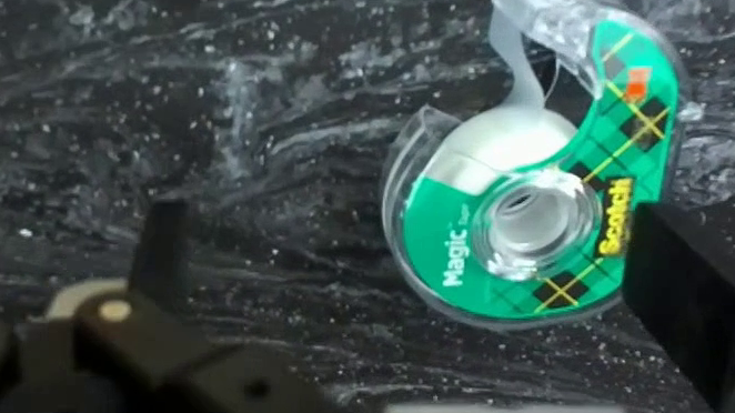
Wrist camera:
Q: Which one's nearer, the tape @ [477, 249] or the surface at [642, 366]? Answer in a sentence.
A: Of the tape @ [477, 249] and the surface at [642, 366], the shallower in depth is the tape @ [477, 249].
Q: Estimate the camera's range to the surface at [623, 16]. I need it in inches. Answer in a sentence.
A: The camera is separated from the surface at [623, 16] by 8.0 inches.
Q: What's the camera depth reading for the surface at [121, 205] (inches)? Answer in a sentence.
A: From the lens, the surface at [121, 205] is about 8.8 inches away.
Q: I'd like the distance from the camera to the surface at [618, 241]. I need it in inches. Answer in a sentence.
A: The surface at [618, 241] lies at roughly 9.4 inches from the camera.
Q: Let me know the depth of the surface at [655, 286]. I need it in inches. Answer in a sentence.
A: The z-distance from the camera to the surface at [655, 286] is 6.3 inches.
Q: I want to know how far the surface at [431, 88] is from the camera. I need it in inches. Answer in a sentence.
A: Seen from the camera, the surface at [431, 88] lies at a depth of 8.8 inches.
